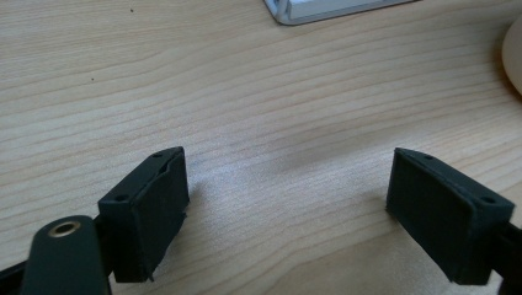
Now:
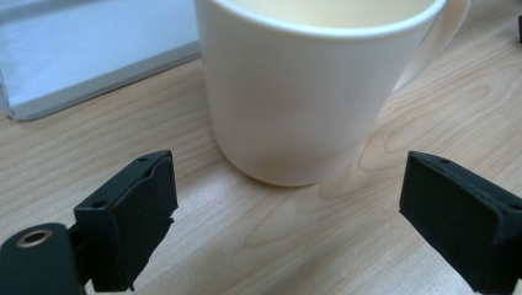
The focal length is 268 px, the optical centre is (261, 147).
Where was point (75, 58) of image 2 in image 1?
out of view
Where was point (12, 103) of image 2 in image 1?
[295, 2]
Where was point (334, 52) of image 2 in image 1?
out of view
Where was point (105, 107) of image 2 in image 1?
[358, 26]
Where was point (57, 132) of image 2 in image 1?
[316, 40]
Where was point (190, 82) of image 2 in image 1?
[446, 18]
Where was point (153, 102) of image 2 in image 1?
[409, 30]
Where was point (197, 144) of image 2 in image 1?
[472, 81]
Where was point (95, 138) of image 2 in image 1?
[356, 53]
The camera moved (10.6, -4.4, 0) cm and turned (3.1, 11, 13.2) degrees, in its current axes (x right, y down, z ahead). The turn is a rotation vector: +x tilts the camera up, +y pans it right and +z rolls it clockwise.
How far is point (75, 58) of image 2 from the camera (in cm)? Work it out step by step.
In image 1: out of view, so can't triangulate
Estimated depth ≈ 16.5 cm
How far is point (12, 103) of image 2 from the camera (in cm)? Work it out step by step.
In image 1: (295, 2)
Lens distortion: small
With the camera's turn undone = (295, 2) rotated by (-3.1, -11, -13.2) degrees = (212, 21)
Parallax in x = 212 - 12 = 200 px
Pixels from centre = 212 - 261 = -49 px
Depth = (focal length × move right - pixels from centre × move ahead) / parallax = (268 × 10.6 - (-49) × 0) / 200 = (2840.8 - 0) / 200 = 2840.8 / 200 = 14.2 cm
